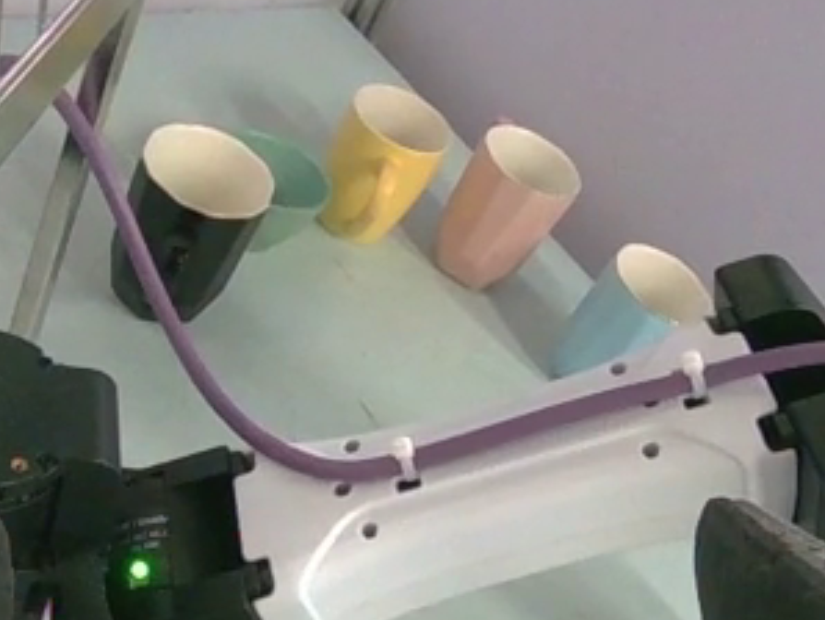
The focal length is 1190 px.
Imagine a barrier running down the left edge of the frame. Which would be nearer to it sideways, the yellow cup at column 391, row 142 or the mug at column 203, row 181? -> The mug
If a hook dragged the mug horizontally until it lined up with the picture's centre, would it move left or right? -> Right
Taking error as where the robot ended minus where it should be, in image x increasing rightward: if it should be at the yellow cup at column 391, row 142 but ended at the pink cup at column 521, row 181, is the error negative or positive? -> Positive
